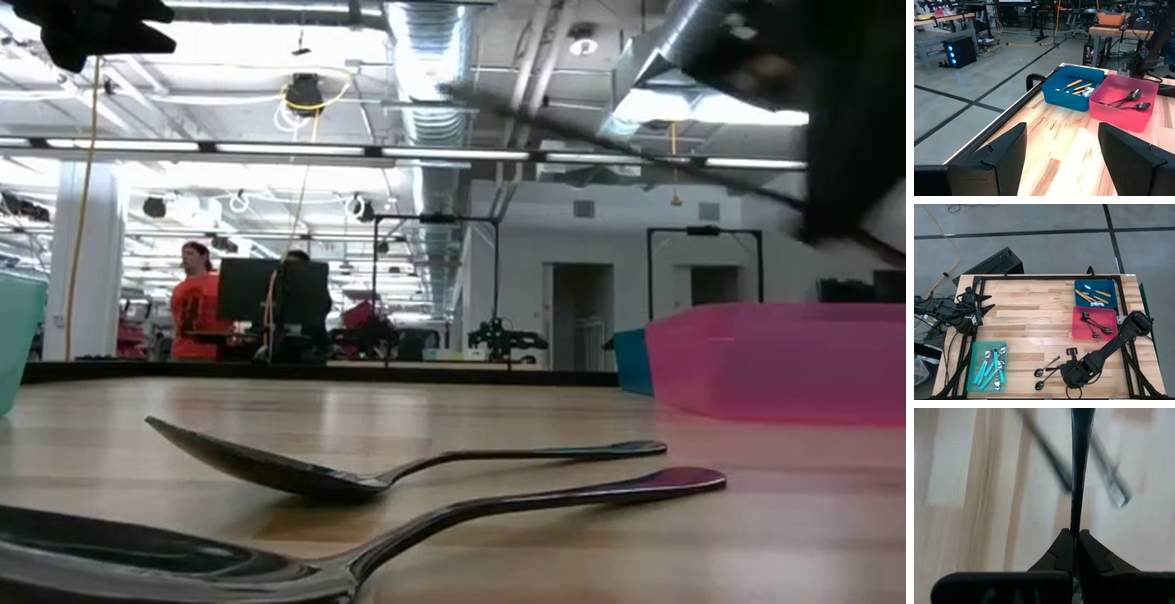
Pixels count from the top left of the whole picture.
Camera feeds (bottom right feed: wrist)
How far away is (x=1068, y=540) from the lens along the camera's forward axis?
8.6cm

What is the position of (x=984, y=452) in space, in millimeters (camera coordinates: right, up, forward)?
(-59, 53, 178)

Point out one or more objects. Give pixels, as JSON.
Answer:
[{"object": "dark spoon", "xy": [1076, 473]}]

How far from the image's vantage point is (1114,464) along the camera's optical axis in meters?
0.185

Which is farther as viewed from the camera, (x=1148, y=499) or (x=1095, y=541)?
(x=1148, y=499)

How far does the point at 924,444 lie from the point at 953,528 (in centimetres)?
8.5

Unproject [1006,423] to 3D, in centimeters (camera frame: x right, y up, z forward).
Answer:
(-3.8, 8.2, 17.8)

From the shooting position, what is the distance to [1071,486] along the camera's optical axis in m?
0.181

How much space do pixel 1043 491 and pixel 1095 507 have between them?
0.190 feet

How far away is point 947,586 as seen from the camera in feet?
0.122

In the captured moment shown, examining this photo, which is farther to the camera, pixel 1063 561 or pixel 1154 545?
pixel 1154 545

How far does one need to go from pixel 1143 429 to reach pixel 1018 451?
5.40 inches

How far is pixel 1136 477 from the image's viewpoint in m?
0.186

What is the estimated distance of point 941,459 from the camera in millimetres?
176

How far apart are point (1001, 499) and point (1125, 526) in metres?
0.134

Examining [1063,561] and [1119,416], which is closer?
[1063,561]

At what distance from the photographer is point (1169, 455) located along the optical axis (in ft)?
0.614

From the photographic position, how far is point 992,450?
0.179 meters
